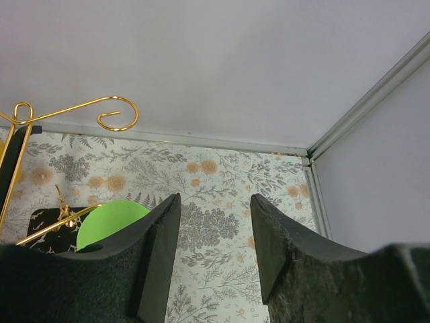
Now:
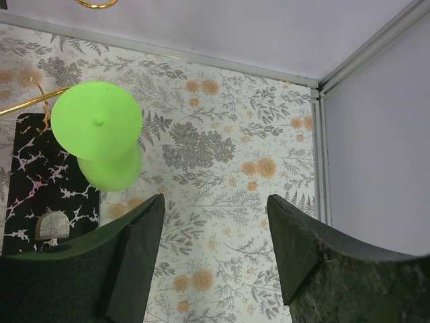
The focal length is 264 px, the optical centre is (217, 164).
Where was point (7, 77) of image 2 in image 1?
[20, 177]
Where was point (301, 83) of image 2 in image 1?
[291, 153]
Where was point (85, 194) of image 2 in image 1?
hidden
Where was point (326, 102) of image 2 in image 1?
[317, 168]
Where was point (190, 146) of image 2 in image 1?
[195, 226]
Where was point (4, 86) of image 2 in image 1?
[17, 186]
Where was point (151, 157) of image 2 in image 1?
hidden
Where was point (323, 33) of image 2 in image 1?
[305, 112]
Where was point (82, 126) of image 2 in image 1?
hidden
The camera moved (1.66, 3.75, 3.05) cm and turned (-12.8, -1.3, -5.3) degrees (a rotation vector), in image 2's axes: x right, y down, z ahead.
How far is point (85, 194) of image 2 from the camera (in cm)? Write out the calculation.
Same point in image 1: hidden, so can't triangulate
Depth by eye ≈ 46.1 cm
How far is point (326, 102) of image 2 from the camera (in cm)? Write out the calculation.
Same point in image 1: (317, 168)
Lens distortion: small
With the camera's turn undone = (317, 168) rotated by (12.8, 1.3, 5.3) degrees = (328, 118)
Parallax in y = 118 − 102 = 16 px
Pixels from centre = 118 − 164 = -46 px
Depth = (focal length × move down − pixels from centre × move ahead) / parallax = (264 × 3.75 − (-46) × 3.05) / 16 = (990 − (-140.3)) / 16 = 1130.3 / 16 = 70.6 cm
